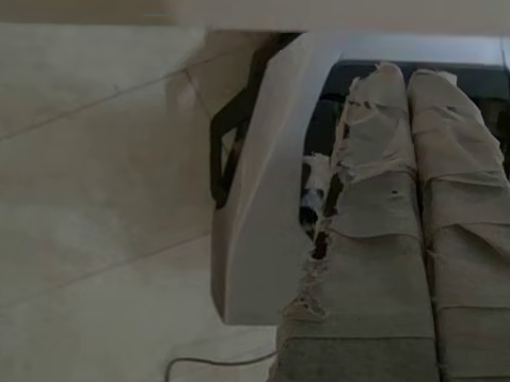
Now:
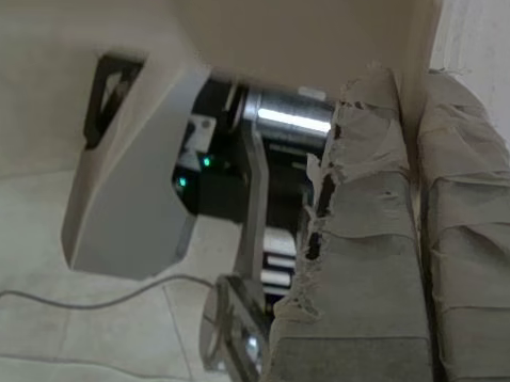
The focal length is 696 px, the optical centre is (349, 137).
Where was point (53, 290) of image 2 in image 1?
[218, 351]
